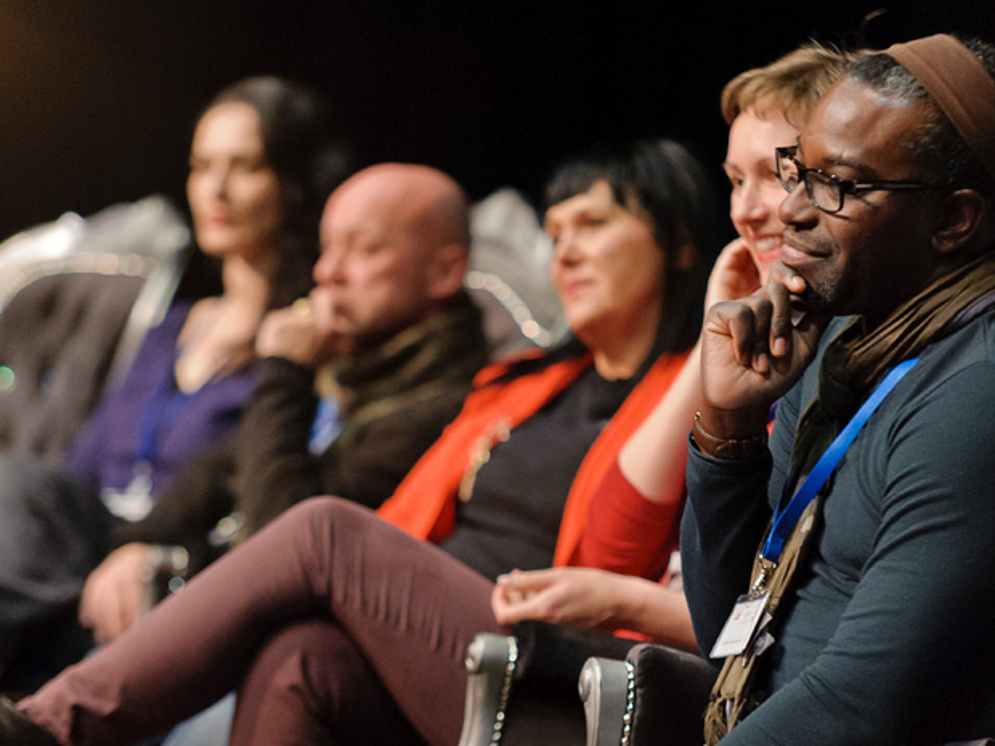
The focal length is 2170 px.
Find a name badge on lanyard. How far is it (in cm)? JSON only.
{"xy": [783, 523], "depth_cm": 175.7}
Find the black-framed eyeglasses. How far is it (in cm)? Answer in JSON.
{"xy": [828, 182], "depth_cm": 169.6}
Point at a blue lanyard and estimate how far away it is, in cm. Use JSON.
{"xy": [827, 466], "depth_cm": 171.3}
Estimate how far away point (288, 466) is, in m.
2.678
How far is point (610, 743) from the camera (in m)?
1.880
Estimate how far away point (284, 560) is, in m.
2.096
